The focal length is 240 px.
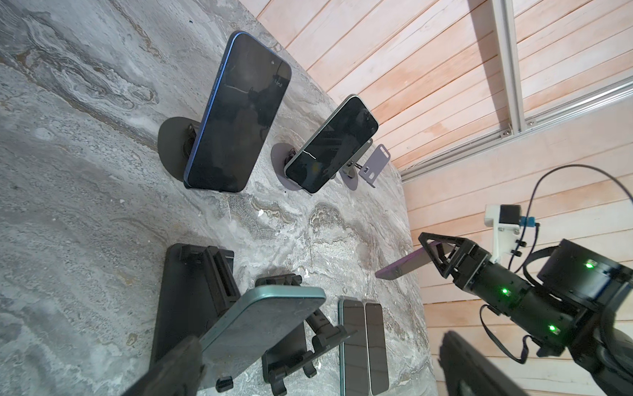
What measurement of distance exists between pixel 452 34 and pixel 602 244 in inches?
22.95

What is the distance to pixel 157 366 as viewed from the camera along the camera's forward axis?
0.249 feet

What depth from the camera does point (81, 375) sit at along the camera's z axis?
175 mm

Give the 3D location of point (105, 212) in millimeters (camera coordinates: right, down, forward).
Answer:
(-183, 12, 215)

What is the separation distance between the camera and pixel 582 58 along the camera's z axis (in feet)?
1.857

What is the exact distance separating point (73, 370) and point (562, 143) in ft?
3.326

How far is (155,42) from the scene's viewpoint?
11.77 inches

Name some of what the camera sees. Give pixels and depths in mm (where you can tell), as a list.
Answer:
- teal phone (265, 322): 164 mm
- black folding stand (202, 285)
- purple phone (408, 264): 446 mm

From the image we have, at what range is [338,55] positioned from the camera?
21.81 inches

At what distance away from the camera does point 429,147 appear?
2.695 ft

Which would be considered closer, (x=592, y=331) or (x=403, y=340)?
(x=592, y=331)

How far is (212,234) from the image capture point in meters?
0.281

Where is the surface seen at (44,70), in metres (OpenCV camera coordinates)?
(-0.229, -0.101, 0.213)

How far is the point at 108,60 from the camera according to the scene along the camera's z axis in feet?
0.831

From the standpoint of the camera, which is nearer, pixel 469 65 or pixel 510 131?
pixel 469 65

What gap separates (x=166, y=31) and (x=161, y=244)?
9.88 inches

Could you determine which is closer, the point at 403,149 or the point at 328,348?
the point at 328,348

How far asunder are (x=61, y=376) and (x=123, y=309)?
0.159 ft
